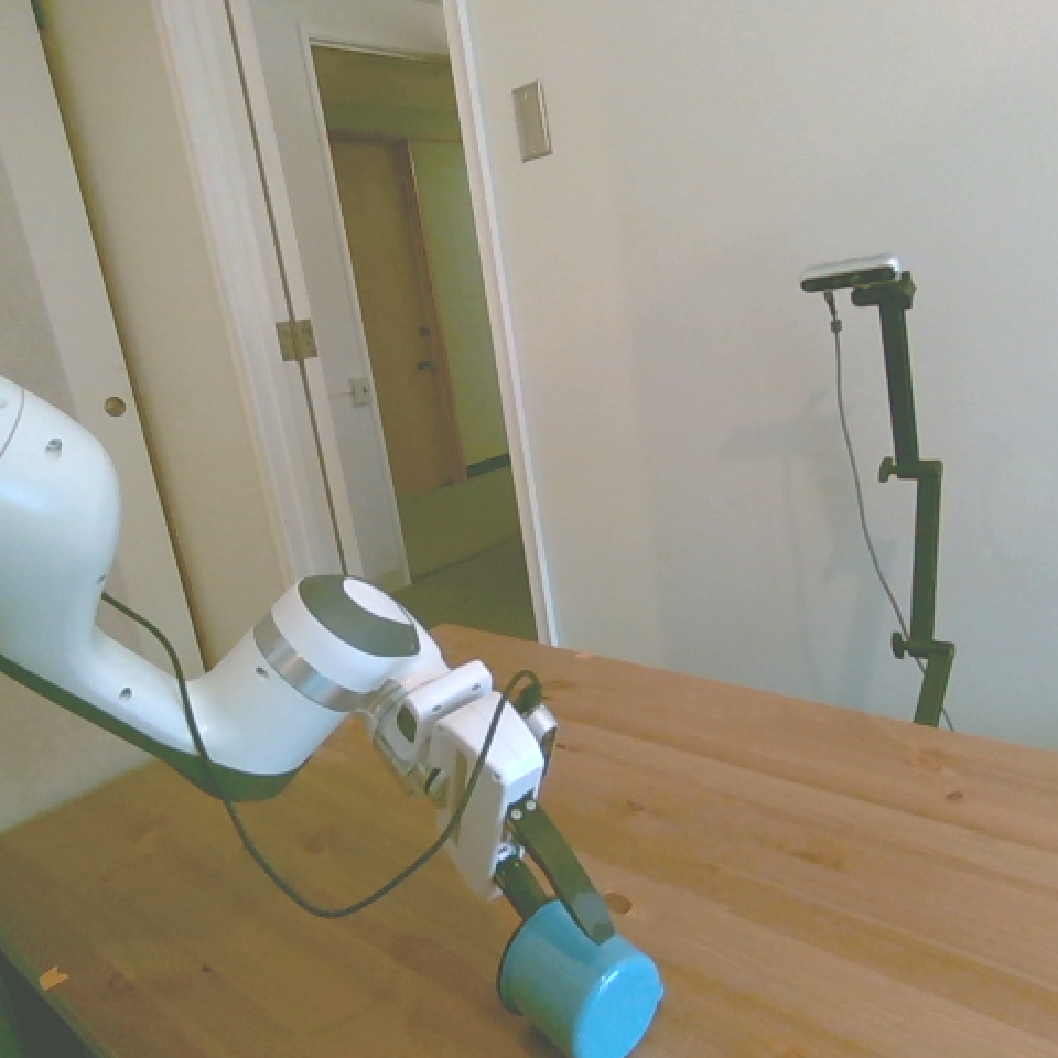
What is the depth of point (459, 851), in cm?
68.9
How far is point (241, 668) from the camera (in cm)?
60.8
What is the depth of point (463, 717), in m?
0.58
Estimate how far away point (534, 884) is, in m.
0.64
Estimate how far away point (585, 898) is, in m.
0.56
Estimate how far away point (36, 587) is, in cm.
46.4
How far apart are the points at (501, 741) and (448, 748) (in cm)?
5.9
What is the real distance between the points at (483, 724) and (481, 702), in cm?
2.0
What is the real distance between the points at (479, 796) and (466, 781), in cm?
1.7
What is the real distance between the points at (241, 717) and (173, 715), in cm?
4.3
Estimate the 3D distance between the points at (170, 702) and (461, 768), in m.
0.20
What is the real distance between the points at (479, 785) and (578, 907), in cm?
10.1
